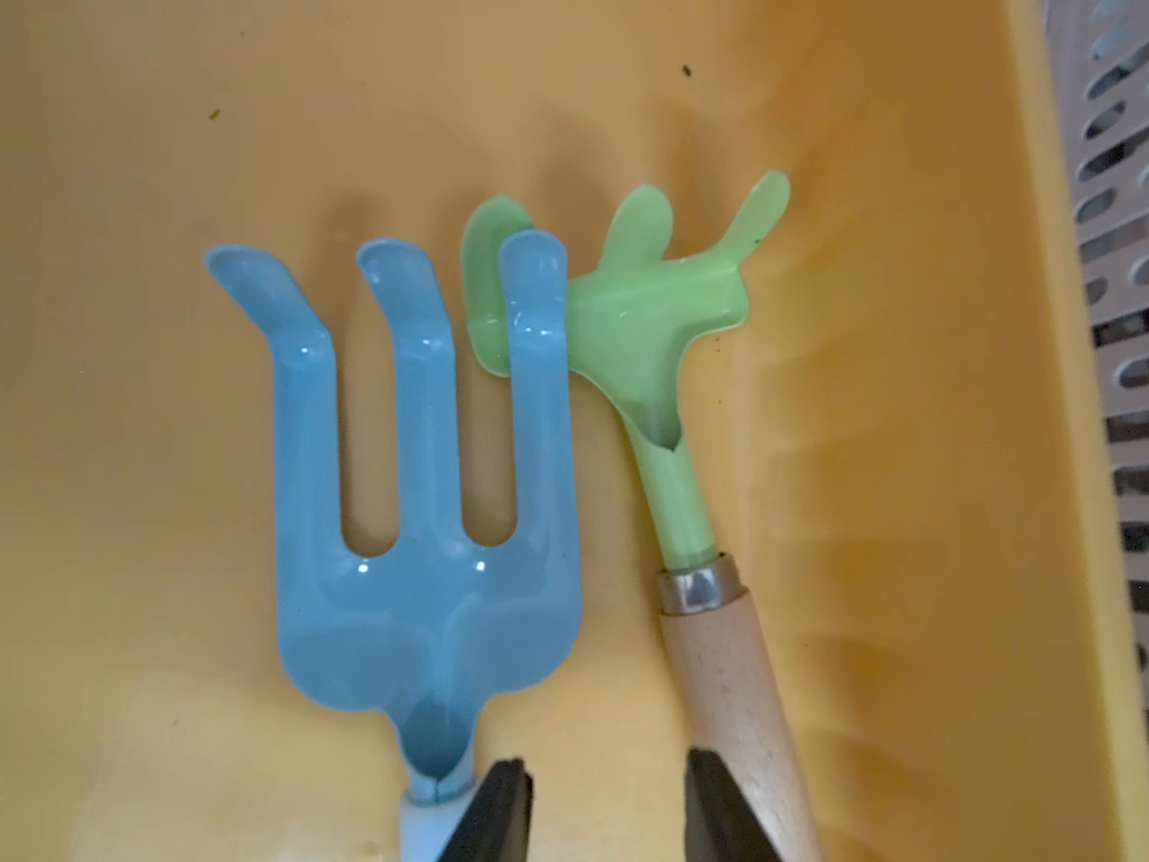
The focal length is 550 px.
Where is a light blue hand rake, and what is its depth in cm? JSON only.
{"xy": [419, 629], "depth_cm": 12.2}
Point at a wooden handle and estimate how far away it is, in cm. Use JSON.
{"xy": [714, 643], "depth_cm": 12.5}
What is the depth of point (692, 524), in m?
0.13
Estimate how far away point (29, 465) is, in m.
0.12
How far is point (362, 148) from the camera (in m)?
0.13
